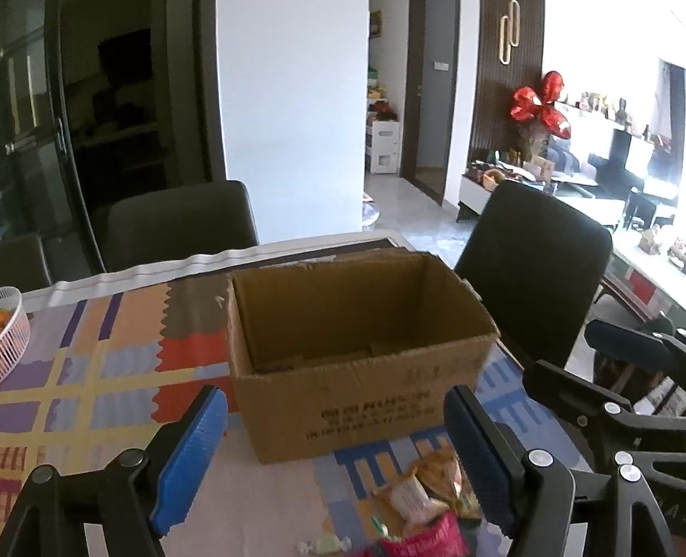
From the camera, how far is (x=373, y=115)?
11.343ft

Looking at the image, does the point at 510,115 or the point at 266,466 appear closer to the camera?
the point at 266,466

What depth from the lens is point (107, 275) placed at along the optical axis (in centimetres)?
61.6

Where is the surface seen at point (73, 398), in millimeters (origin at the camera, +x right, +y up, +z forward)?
(-380, -164, 351)

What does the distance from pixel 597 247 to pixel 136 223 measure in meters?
1.05

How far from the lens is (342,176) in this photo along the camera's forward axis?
1.47 metres

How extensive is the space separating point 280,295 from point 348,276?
0.254 feet

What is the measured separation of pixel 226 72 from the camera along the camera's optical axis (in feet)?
3.56

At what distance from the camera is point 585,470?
287mm

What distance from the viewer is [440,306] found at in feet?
1.26

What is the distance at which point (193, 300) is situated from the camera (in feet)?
1.81

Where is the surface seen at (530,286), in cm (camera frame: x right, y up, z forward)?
(45.2, -1.5, 74.1)

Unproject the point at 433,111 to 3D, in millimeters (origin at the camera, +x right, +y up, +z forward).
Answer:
(927, 1713, 3134)

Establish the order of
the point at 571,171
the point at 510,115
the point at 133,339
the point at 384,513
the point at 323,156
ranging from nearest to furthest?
the point at 384,513 → the point at 133,339 → the point at 323,156 → the point at 510,115 → the point at 571,171

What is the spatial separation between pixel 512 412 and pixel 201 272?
0.58 meters

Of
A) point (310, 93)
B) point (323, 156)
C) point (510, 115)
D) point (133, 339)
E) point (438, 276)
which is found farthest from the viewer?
point (510, 115)

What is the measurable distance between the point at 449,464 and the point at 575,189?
329.6 centimetres

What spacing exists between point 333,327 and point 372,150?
11.272 feet

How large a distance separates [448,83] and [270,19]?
240.3cm

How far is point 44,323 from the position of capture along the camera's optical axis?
1.560 feet

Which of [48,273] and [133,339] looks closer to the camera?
[133,339]

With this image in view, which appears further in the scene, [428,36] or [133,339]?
[428,36]

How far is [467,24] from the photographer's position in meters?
1.93
